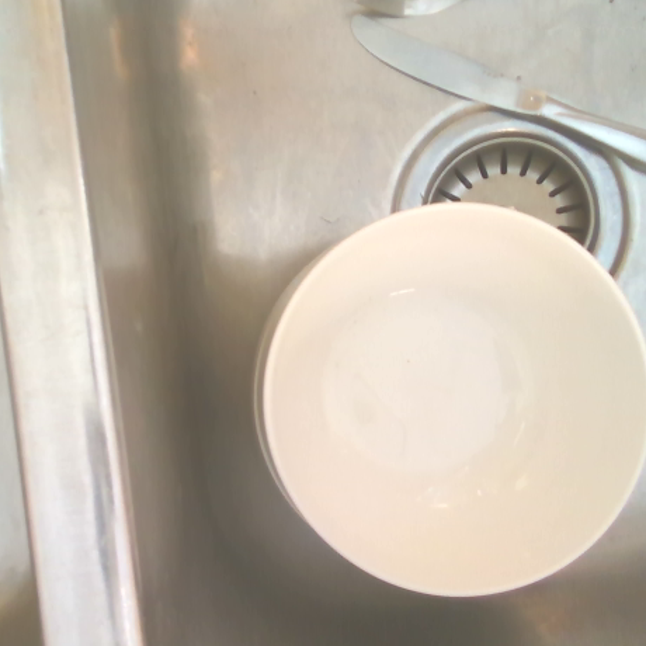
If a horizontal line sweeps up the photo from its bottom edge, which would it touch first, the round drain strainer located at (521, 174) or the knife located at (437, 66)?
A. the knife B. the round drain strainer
B
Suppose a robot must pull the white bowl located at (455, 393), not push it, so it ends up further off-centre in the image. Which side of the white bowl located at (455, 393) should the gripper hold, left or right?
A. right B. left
A
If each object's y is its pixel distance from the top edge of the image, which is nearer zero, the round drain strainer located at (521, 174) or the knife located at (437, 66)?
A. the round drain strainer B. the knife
B
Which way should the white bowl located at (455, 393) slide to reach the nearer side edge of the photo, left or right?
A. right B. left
A
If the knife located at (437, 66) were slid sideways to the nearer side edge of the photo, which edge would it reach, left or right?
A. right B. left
A
